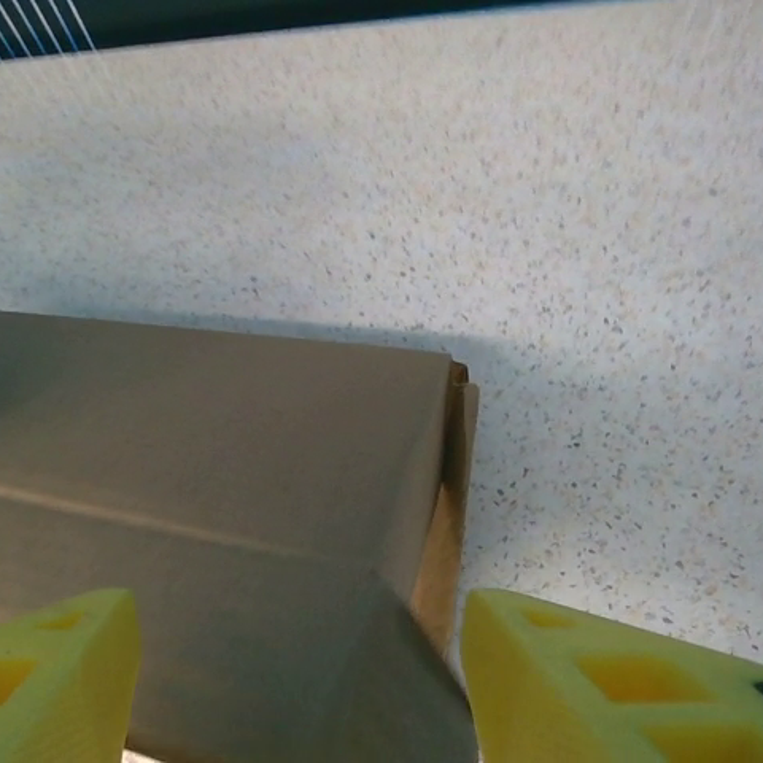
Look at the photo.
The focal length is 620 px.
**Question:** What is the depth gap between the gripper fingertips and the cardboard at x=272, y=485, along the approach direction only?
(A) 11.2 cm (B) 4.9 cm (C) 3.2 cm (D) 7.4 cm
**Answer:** D

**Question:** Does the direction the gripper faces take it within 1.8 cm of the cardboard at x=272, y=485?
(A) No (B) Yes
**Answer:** A

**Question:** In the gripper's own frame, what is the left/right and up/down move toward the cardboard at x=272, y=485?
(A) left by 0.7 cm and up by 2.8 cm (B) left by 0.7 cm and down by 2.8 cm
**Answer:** B

